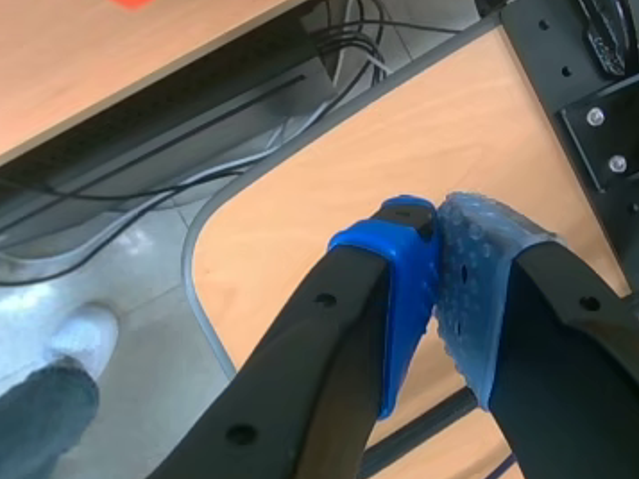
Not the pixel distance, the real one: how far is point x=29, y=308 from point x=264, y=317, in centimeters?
Roughly 84.5 centimeters.
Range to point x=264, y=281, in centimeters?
I'd estimate 42.7 centimeters.
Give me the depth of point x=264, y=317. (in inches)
Point x=264, y=317 sits about 16.9 inches away.
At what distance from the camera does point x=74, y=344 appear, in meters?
Roughly 1.117 meters.
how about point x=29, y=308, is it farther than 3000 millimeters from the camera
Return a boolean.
False
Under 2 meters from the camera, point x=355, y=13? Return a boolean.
True
